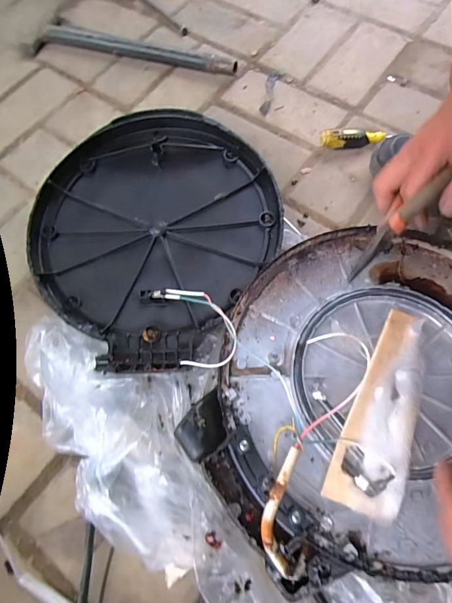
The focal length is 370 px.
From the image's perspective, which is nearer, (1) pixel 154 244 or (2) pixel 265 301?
(2) pixel 265 301

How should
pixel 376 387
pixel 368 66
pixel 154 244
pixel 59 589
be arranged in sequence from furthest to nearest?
1. pixel 368 66
2. pixel 154 244
3. pixel 59 589
4. pixel 376 387

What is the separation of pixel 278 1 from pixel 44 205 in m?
0.56

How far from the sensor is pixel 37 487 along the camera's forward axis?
39.5cm

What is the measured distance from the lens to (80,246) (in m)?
0.48

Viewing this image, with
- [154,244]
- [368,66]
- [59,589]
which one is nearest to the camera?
[59,589]

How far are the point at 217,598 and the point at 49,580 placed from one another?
18.0 centimetres

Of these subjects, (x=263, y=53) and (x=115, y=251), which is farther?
(x=263, y=53)

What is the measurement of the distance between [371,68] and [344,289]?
0.43 metres

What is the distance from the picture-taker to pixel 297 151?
0.55m

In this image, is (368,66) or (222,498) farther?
(368,66)

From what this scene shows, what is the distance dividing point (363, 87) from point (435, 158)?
0.33 metres

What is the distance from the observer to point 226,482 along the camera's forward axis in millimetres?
343

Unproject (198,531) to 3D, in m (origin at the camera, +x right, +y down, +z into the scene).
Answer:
(-0.024, 0.200, 0.324)

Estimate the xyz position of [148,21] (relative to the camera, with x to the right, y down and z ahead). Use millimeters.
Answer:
(-138, -497, 661)

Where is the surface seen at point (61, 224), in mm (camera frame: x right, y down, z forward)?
(-215, -101, 488)

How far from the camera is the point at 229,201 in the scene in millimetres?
493

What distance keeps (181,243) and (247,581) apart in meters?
0.36

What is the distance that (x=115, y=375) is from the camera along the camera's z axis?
400 millimetres

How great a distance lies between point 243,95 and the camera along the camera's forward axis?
0.59 meters

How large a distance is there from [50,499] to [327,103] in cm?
64.4

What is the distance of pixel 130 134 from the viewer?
518 mm

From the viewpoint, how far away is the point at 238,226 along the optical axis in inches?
18.93
